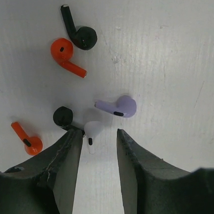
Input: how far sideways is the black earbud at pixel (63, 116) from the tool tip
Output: Estimate: 2.7 centimetres to the left.
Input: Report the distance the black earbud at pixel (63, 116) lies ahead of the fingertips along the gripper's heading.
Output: 1.3 centimetres forward.
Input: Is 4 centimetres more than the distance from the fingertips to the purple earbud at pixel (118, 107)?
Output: Yep.
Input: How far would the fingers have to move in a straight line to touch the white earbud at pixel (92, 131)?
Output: Around 1.8 centimetres, I'd say.
